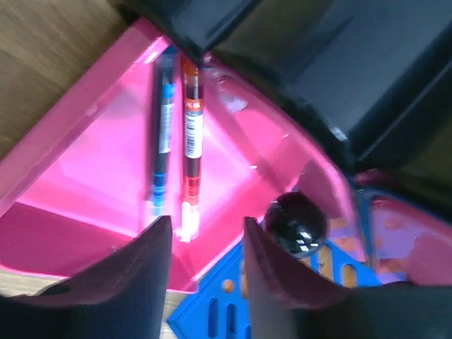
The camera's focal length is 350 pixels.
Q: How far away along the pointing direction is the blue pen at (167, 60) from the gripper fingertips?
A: 57 millimetres in the pointing direction.
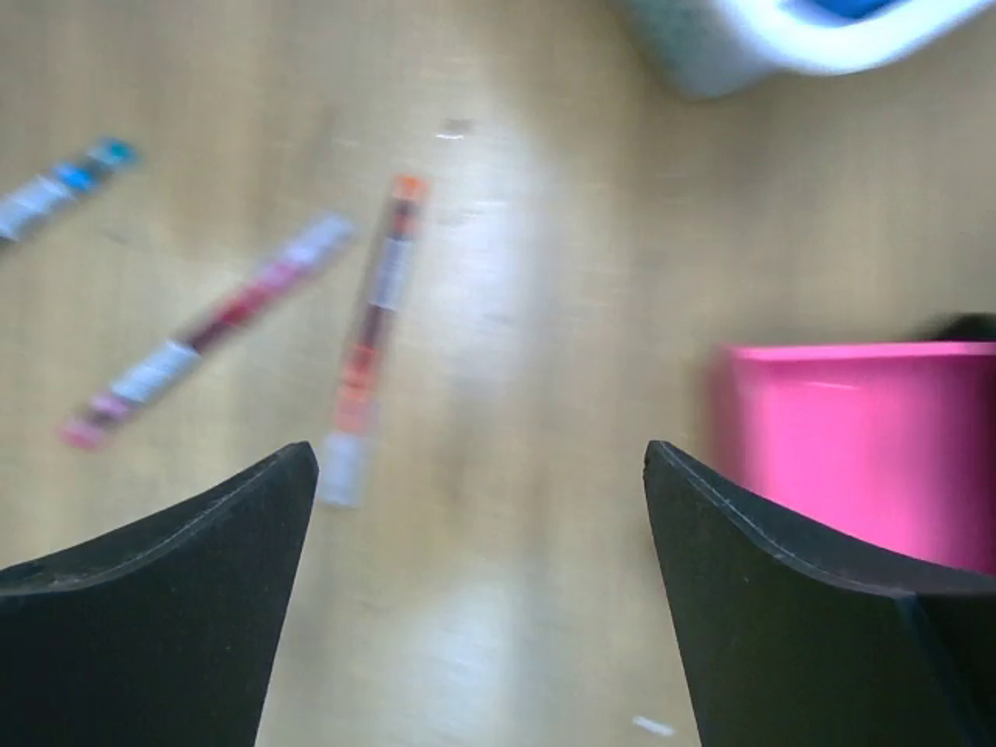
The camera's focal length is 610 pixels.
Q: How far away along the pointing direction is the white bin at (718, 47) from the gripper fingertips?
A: 169 millimetres in the pointing direction.
